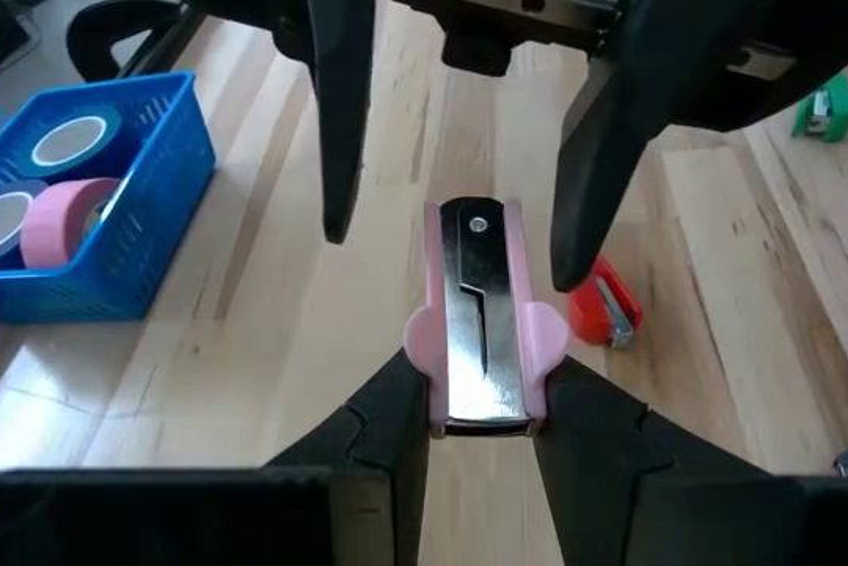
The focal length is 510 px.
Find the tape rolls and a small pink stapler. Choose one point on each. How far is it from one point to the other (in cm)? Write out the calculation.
Tape rolls: at (68, 220), depth: about 23.2 cm
Small pink stapler: at (476, 307), depth: about 10.9 cm
Difference in the image plane: about 18.1 cm
Depth difference = 23.2 - 10.9 = 12.3 cm
Total distance = sqrt(difference in the image plane^2 + depth difference^2) = sqrt(18.1^2 + 12.3^2) = 21.9 cm
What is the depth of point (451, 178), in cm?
29.7
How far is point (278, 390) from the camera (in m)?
0.230
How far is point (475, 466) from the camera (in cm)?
19.4
